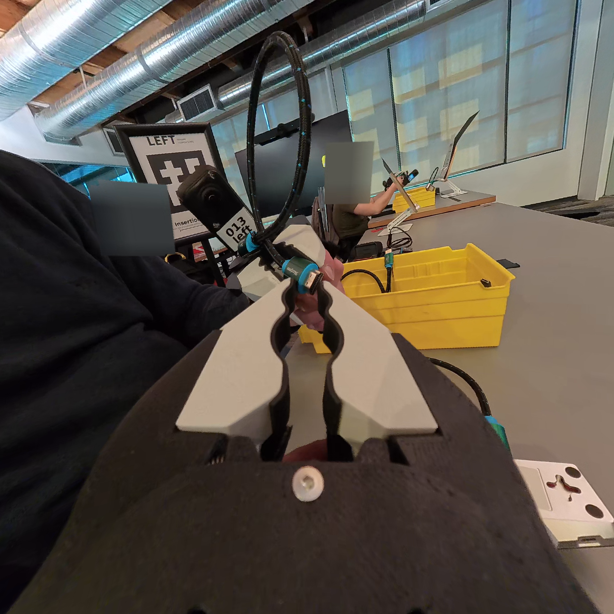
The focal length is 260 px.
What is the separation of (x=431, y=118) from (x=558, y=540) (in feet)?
17.314

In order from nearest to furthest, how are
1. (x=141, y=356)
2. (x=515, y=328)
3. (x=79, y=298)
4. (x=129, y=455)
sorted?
(x=129, y=455)
(x=79, y=298)
(x=141, y=356)
(x=515, y=328)

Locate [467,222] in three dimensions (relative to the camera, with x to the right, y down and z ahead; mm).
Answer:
(741, -393, 1192)

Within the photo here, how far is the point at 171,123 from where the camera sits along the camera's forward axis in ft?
2.291

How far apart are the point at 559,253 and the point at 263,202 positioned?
368.3 centimetres

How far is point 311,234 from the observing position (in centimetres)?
18.4

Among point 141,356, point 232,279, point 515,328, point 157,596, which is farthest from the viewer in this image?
point 515,328

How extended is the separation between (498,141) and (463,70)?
112.5 centimetres

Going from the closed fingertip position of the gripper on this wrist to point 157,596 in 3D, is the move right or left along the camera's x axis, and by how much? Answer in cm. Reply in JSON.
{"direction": "left", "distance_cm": 2.2}

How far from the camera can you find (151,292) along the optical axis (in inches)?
16.01

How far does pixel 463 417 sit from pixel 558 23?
5841 millimetres

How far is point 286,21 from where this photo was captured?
3.263 meters

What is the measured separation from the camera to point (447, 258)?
49.7cm

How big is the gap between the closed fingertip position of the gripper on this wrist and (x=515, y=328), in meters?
0.386

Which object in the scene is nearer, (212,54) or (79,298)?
(79,298)

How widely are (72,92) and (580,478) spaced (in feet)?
16.987

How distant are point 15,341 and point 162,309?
0.187m

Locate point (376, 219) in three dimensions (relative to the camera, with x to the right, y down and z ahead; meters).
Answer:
(0.507, -0.632, 1.868)

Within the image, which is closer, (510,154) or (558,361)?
(558,361)

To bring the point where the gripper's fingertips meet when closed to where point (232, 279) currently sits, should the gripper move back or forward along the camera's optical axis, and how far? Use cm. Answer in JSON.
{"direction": "forward", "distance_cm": 8.3}

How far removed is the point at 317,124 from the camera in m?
3.200

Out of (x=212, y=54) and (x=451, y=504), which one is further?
(x=212, y=54)

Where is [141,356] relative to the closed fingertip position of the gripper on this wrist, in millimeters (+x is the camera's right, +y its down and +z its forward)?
(-210, 78, 174)

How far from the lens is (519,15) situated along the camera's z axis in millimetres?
3361

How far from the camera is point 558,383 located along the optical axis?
277mm

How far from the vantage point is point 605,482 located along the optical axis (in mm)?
189

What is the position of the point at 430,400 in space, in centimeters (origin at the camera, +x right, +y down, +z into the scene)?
(3.4, 2.5, 7.0)
